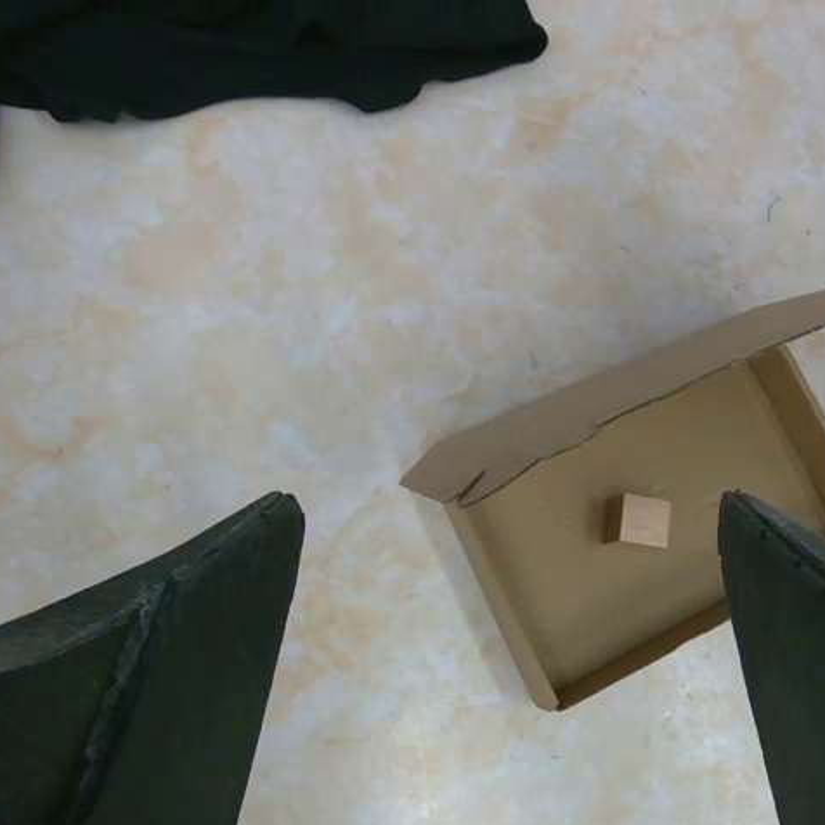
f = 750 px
(1) are the fingers sitting to the left of the box at <692, 425>?
Solution: yes
(2) In the camera image, which side of the hand is the small wooden cube at <635, 524> on: right or left?
Solution: right
(3) After the gripper moves 0.11 meters in its pointing direction, are the fingertips beyond the point level with the box at <692, 425>?
Solution: no
